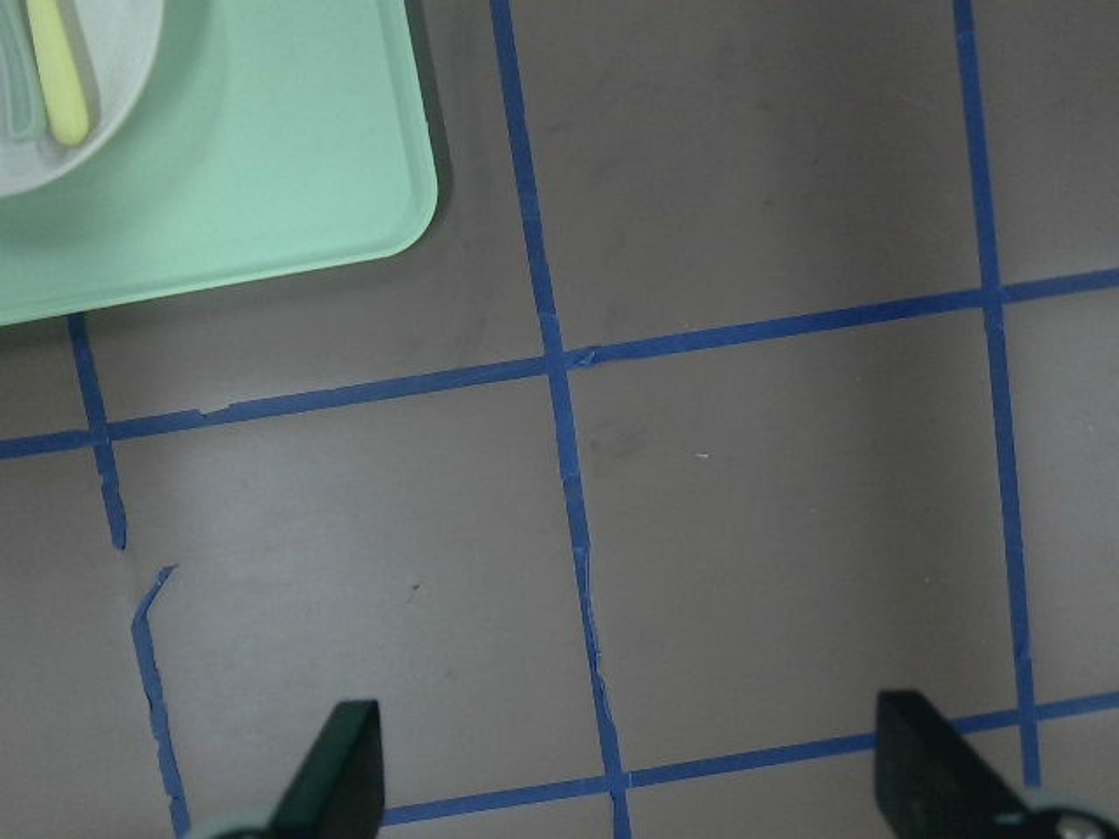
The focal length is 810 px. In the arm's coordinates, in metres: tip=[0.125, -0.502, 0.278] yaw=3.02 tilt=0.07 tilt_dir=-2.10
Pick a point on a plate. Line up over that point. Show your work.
Plate: pixel (114, 42)
Spot straight below the gripper: (575, 508)
Error right in the picture ~ -0.228 m
Error up in the picture ~ 0.248 m
Picture right, in the arm's axes = (cos(yaw), sin(yaw)) = (cos(3.02), sin(3.02)) = (-0.993, 0.121)
Picture up, in the arm's axes = (-sin(yaw), cos(yaw)) = (-0.121, -0.993)
Move = error right * picture right + error up * picture up = -0.228 * (-0.993, 0.121) + 0.248 * (-0.121, -0.993) = (0.196, -0.274) m
Target = tip + move = (0.125, -0.502) + (0.196, -0.274) = (0.321, -0.776) m
Length of the move = sqrt(0.196**2 + (-0.274)**2) = 0.337 m
Already lined up (within 0.02 m)? 0.337 >= 0.02, so no
